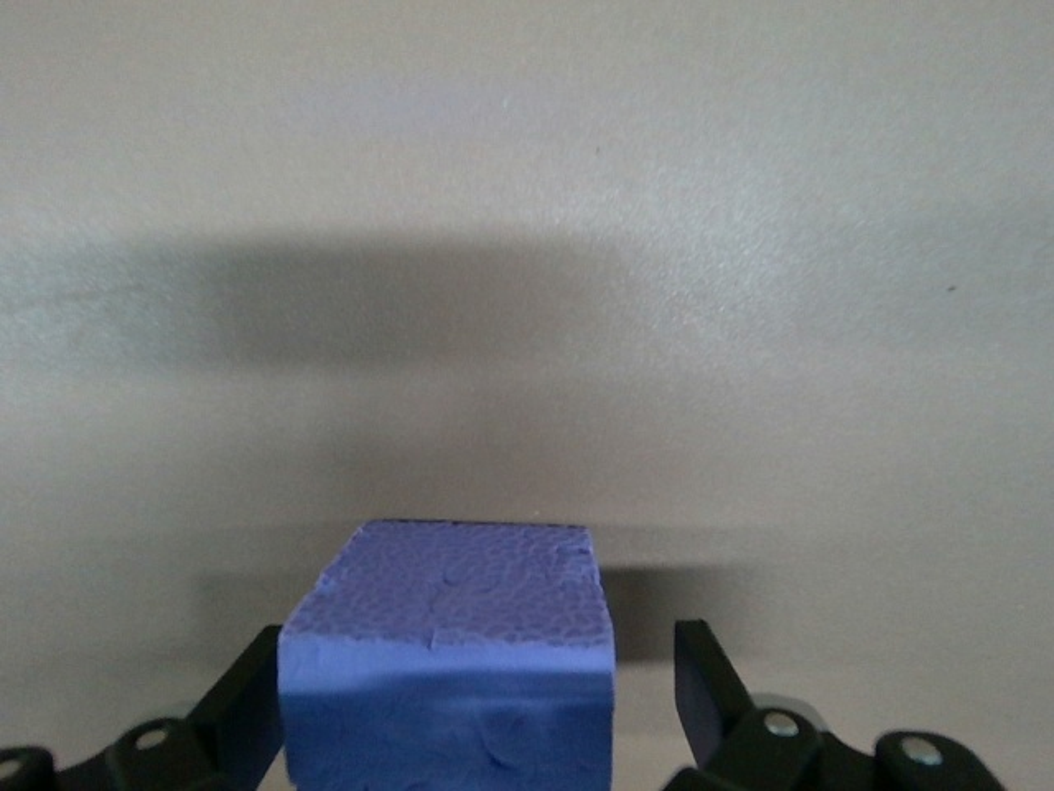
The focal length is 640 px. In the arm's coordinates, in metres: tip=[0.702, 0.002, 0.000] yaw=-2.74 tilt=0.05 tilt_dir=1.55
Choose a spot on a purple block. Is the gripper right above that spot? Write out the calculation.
Purple block: pixel (448, 651)
Spot straight below the gripper: (489, 630)
Error right in the picture ≈ -0.002 m
Error up in the picture ≈ 0.025 m (measured in the arm's xy plane; from this camera angle, the point appears below the landing spot)
Picture right, in the arm's axes = (cos(yaw), sin(yaw)) = (cos(-2.74), sin(-2.74)) = (-0.920, -0.391)
Picture up, in the arm's axes = (-sin(yaw), cos(yaw)) = (0.391, -0.920)
Move = error right × picture right + error up × picture up = -0.002 × (-0.920, -0.391) + 0.025 × (0.391, -0.920) = (0.012, -0.022) m
Goal = tip + move = (0.702, 0.002) + (0.012, -0.022) = (0.714, -0.020) m
Distance to move = √(0.012² + (-0.022)²) = 0.025 m
Lined up (within 0.02 m)? 0.025 ≥ 0.02, so no
